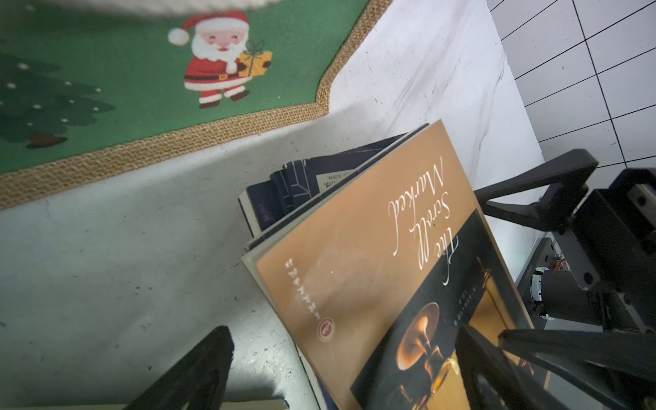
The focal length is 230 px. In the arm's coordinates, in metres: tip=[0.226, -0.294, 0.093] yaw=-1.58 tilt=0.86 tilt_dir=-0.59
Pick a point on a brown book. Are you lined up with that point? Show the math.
Brown book: at (372, 268)
Where the gripper would land if it went straight down: (339, 336)
Gap right in the picture ≈ 0.015 m
Gap up in the picture ≈ 0.025 m
Picture right, in the arm's axes = (cos(yaw), sin(yaw)) = (cos(-1.58), sin(-1.58)) = (-0.009, -1.000)
Picture up, in the arm's axes = (-sin(yaw), cos(yaw)) = (1.000, -0.009)
Move = gap right × picture right + gap up × picture up = 0.015 × (-0.009, -1.000) + 0.025 × (1.000, -0.009) = (0.025, -0.015) m
New position = tip + move = (0.226, -0.294) + (0.025, -0.015) = (0.251, -0.309) m
Length of the move = √(0.025² + (-0.015)²) = 0.029 m
Lined up (within 0.02 m)? 0.029 ≥ 0.02, so no
